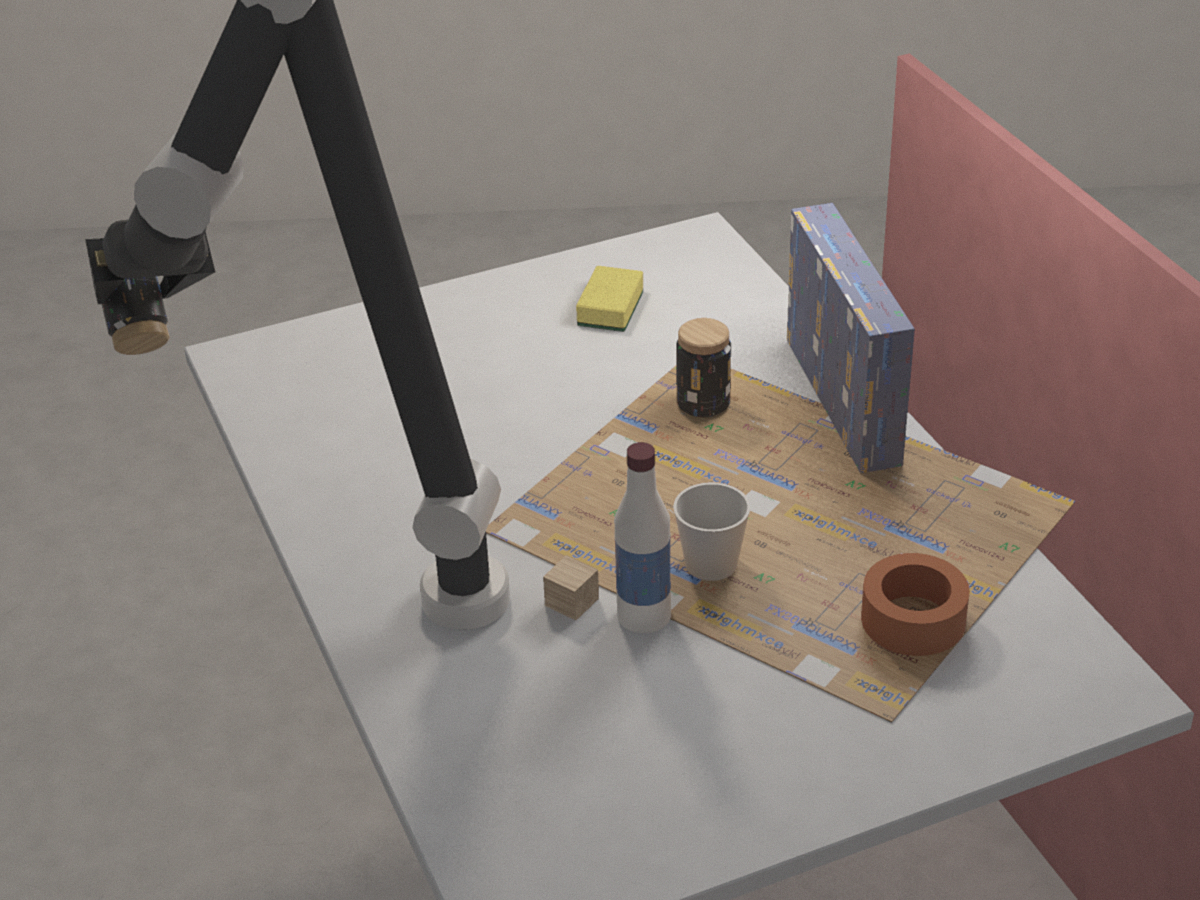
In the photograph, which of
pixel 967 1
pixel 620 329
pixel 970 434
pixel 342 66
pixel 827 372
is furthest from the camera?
pixel 967 1

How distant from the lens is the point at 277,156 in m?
4.600

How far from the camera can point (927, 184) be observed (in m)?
2.860

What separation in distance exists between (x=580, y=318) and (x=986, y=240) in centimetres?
59.6

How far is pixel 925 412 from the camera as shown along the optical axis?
305.9 centimetres

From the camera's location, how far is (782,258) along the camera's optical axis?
4.505m

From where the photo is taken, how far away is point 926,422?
3065mm

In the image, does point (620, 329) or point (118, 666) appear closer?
point (620, 329)

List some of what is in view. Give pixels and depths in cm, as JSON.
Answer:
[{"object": "cup", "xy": [711, 528], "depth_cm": 224.3}, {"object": "box", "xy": [849, 337], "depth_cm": 230.9}]

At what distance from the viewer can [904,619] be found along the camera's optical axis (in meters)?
2.082

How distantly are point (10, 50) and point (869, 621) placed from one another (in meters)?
3.018

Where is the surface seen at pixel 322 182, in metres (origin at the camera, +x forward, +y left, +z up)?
(4.647, 0.661, 0.638)

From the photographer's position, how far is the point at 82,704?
3.421 meters

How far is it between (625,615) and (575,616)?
60 millimetres

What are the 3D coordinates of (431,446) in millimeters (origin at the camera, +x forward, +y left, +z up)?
(2032, 176, 4)

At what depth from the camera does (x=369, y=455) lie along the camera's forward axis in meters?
2.418

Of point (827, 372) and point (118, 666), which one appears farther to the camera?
point (118, 666)

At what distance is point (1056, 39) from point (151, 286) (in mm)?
2981
